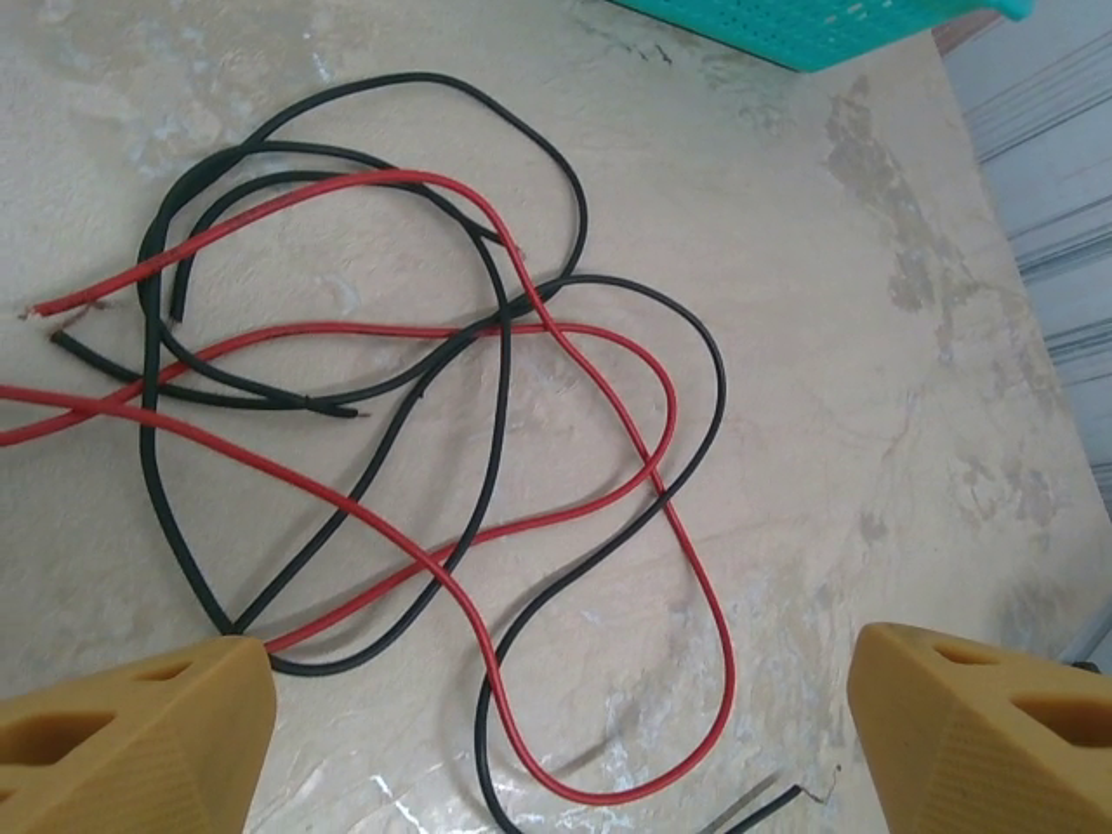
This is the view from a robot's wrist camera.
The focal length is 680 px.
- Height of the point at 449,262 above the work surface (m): 0.000
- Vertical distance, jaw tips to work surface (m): 0.106
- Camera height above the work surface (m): 0.188
